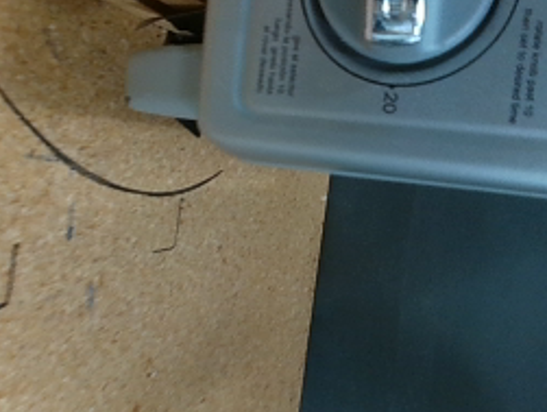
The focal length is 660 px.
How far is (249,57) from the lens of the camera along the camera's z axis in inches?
5.63

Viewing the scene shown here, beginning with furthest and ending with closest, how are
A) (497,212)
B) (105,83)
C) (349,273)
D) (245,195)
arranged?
(349,273)
(497,212)
(245,195)
(105,83)

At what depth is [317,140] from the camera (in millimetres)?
139

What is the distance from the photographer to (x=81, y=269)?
0.773ft

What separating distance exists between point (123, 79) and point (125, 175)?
36mm

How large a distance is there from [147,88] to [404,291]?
353 millimetres

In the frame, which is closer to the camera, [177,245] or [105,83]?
[105,83]

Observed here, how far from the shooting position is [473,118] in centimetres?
13.0

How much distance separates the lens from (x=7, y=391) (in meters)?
0.210

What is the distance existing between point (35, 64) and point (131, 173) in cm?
6.5

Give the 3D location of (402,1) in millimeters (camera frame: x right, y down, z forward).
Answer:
(22, -35, 115)

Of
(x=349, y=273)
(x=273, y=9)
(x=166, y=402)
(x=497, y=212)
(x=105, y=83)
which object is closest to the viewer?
(x=273, y=9)

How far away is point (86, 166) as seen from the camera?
230mm

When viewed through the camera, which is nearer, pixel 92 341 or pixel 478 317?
pixel 92 341

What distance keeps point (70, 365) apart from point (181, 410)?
4.03 inches

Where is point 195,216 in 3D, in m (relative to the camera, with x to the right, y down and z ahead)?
(-0.037, 0.005, 0.310)

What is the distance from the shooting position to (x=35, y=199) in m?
0.209

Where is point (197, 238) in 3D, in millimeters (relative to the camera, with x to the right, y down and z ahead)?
(-36, 16, 316)

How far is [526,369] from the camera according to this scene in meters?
0.459

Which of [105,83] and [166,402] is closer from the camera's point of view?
[105,83]

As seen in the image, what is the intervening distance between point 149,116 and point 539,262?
0.306 m

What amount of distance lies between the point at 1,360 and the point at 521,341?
0.360 m

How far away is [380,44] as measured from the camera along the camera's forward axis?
0.419 ft
